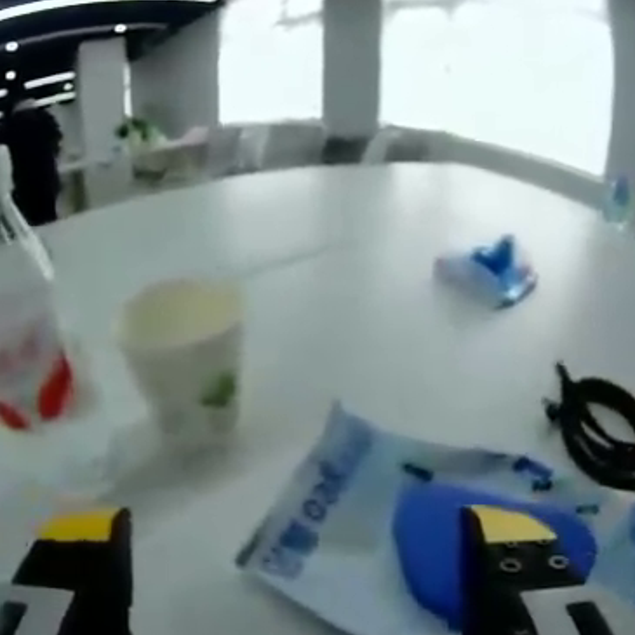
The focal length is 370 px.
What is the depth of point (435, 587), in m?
0.121
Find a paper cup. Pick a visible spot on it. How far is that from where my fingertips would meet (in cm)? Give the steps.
Where the fingertips would meet: at (286, 498), depth ≈ 12.4 cm
Paper cup: at (180, 329), depth ≈ 17.7 cm
Forward = object depth - fingertip depth = 17.7 - 12.4 = 5.3 cm
Right of the fingertips ≈ -5.4 cm
Down from the fingertips ≈ -6.3 cm
Total distance = √(forward² + right² + down²) = √(5.3² + (-5.4)² + (-6.3)²) = 9.8 cm
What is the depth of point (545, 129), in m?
1.554
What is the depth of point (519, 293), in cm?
37.2
